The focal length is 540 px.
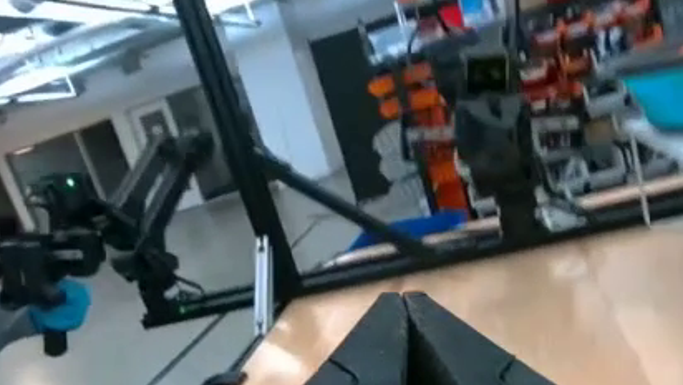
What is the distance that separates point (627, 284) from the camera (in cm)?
55.1

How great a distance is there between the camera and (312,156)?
199.31 inches

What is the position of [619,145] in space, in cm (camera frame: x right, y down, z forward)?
(112.3, -19.0, 216.1)

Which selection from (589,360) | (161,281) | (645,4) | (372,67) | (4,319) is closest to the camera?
(589,360)

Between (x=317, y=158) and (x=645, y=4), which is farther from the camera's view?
(x=317, y=158)

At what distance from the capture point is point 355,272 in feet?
2.649

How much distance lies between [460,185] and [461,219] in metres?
0.293

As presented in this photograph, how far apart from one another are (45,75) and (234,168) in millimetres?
5026

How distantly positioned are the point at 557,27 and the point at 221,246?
2964 millimetres

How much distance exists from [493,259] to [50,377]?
11.182 feet

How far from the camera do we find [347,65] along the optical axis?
4212mm

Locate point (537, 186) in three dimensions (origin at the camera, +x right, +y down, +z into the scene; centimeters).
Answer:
(26.4, -0.7, 71.8)

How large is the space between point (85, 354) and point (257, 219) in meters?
3.289

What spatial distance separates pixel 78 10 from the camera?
15.032 feet

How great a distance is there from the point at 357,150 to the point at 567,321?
152.82 inches

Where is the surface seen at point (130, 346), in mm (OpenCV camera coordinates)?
(-1350, 981, 3379)

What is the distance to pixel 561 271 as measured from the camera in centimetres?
63.2

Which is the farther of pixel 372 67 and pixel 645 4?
pixel 372 67

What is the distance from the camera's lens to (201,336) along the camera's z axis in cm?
321.2

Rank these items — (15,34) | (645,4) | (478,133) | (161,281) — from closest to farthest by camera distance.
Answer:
(478,133) < (161,281) < (645,4) < (15,34)

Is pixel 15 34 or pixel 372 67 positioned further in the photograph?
pixel 15 34

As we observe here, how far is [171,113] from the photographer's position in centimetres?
513.2

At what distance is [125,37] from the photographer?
5024 mm
